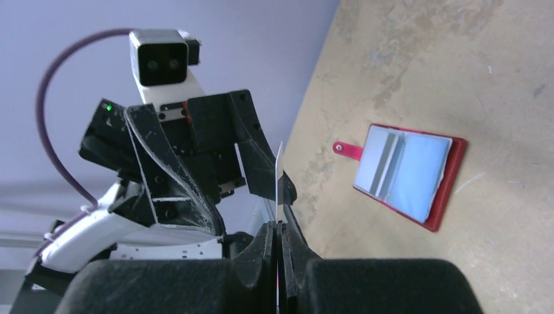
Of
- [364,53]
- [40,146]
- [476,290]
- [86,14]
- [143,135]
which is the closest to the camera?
[143,135]

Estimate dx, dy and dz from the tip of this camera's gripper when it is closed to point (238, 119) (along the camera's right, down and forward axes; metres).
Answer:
(-0.039, -0.064, 0.112)

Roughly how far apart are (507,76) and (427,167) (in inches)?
4.43

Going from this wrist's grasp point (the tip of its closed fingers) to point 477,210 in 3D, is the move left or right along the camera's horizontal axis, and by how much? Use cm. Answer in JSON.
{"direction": "right", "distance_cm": 18.8}

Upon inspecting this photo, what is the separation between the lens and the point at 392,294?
0.103 ft

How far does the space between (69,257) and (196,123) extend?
0.341m

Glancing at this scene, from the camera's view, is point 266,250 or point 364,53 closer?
point 266,250

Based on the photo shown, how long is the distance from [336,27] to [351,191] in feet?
1.206

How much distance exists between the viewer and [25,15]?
526 millimetres

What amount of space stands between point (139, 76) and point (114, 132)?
0.079 metres

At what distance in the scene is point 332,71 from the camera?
0.591 metres

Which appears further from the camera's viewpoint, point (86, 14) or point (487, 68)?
point (86, 14)

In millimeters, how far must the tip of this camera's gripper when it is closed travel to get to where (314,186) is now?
429

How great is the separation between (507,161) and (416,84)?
0.512 feet

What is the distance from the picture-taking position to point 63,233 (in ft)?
1.355

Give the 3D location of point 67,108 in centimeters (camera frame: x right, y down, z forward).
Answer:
(-47.4, -11.5, 61.9)

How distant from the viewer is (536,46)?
0.808ft

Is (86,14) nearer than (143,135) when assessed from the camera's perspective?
No

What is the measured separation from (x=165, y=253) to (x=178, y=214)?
1.089 feet

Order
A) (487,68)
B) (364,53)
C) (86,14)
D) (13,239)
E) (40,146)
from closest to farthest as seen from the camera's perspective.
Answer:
(487,68), (364,53), (86,14), (40,146), (13,239)

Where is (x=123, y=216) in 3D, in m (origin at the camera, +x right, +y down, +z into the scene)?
(-0.208, 0.072, 0.368)

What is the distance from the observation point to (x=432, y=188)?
30.8 centimetres

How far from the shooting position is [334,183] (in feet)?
1.658

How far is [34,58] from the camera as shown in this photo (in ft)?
1.842

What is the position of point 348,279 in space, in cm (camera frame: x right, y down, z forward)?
(0.8, 1.4, 3.3)

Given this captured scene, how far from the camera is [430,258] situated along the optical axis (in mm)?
304

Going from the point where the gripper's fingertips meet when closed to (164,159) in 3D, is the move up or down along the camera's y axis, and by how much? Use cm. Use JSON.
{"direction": "up", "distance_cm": 2.7}
